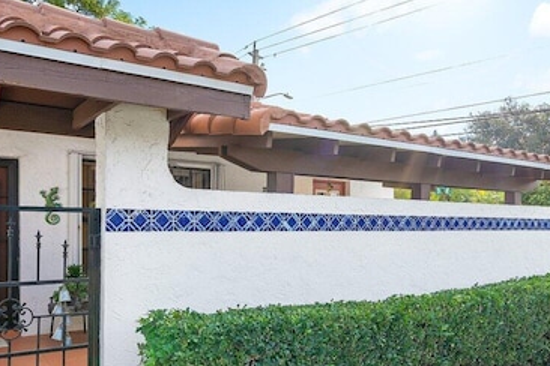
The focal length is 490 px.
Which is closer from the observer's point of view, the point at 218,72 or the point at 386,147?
the point at 218,72

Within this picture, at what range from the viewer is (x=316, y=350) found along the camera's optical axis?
157 inches

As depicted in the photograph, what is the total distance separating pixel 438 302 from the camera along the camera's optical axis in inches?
199

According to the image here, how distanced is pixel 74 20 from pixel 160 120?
152 cm

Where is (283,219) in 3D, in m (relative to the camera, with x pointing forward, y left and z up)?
(4.97, -0.08, -0.38)

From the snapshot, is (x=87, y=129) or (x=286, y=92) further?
(x=286, y=92)

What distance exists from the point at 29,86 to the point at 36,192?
4.50m

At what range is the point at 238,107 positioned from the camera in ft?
13.0

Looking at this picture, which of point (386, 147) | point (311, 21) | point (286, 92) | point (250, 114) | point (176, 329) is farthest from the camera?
point (311, 21)

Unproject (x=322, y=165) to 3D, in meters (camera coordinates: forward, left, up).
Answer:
(6.13, -0.59, 0.21)

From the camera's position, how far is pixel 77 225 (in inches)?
295

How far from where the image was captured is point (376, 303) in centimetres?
479

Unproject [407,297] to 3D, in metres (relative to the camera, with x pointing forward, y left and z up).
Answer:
(5.15, -1.41, -1.23)

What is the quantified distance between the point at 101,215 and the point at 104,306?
74 centimetres

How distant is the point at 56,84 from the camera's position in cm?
316

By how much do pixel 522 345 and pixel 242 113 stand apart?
4.56 metres

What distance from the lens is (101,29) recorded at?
15.1 feet

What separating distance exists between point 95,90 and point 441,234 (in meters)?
4.95

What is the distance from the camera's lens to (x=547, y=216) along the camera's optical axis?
8.59 m

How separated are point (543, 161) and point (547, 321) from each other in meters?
3.03

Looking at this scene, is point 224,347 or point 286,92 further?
point 286,92

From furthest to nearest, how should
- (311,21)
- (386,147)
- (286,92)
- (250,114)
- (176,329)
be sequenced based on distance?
(311,21) → (286,92) → (386,147) → (250,114) → (176,329)

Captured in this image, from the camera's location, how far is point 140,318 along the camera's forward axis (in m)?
3.90
